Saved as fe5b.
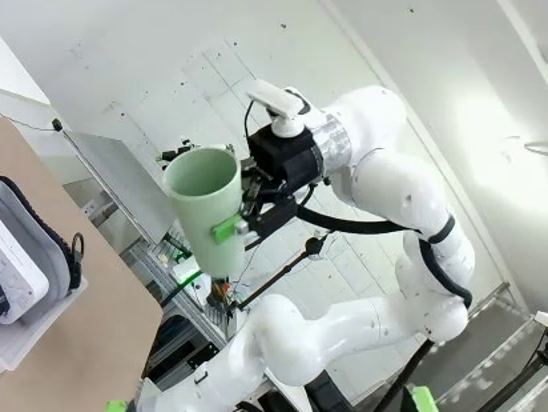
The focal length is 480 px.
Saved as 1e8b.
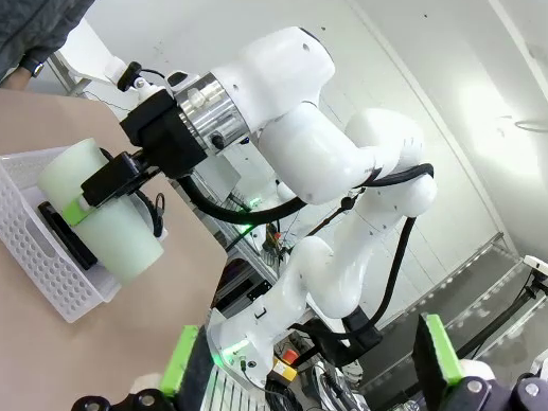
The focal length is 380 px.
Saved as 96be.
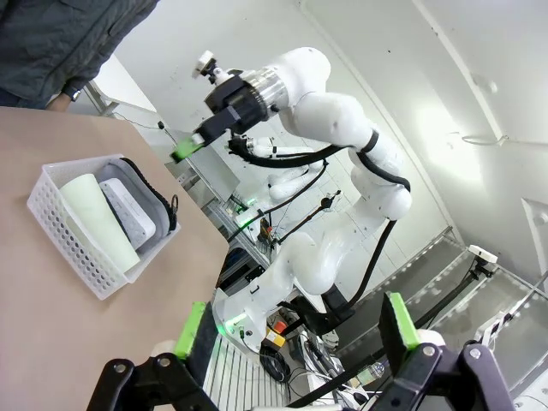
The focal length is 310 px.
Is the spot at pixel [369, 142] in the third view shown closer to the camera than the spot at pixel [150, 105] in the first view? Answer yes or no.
Yes.
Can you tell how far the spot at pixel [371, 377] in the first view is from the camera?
3.68 metres.
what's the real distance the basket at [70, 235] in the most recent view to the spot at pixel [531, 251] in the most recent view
3.37 metres.
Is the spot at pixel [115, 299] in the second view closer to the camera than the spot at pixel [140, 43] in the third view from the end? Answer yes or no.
Yes.
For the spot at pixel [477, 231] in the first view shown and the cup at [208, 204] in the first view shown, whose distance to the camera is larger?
The spot at pixel [477, 231] in the first view shown.
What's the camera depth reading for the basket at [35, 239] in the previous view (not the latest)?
0.37 metres.
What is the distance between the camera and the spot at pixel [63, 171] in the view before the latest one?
0.35 metres.
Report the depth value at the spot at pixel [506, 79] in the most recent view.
1.56 metres.
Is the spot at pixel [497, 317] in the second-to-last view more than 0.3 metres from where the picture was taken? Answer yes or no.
Yes.
